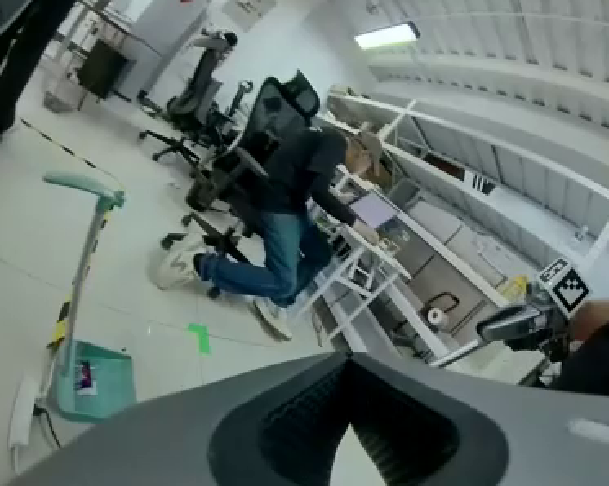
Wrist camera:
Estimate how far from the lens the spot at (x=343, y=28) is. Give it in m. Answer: About 3.031 meters
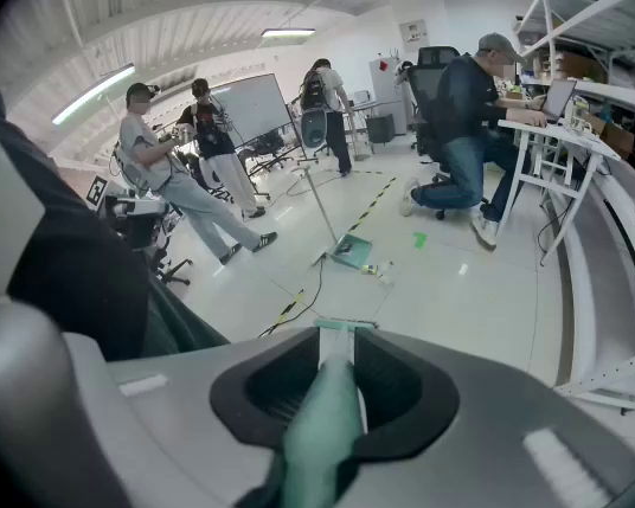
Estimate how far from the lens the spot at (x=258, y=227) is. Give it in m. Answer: About 2.027 meters
